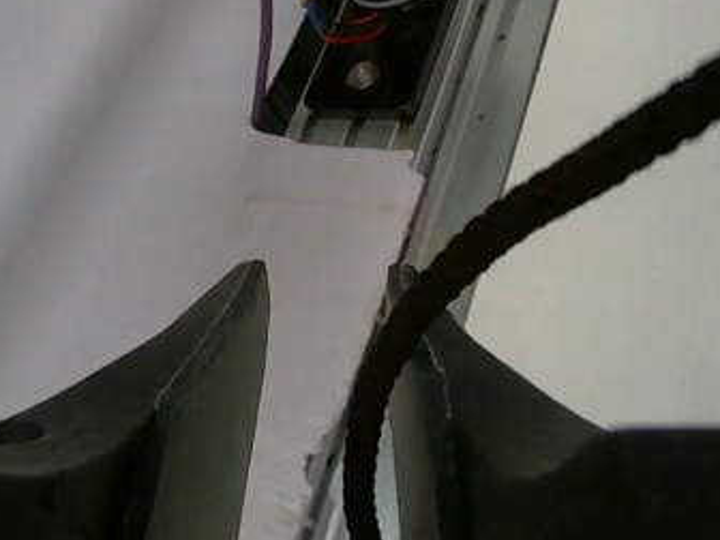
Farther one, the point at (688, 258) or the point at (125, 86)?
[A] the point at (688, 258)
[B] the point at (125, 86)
[B] the point at (125, 86)
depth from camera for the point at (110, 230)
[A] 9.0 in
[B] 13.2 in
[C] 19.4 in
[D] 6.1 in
[C] 19.4 in
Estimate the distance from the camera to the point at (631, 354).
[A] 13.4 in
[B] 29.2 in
[A] 13.4 in
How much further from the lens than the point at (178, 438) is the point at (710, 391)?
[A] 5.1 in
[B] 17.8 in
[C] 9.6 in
[C] 9.6 in
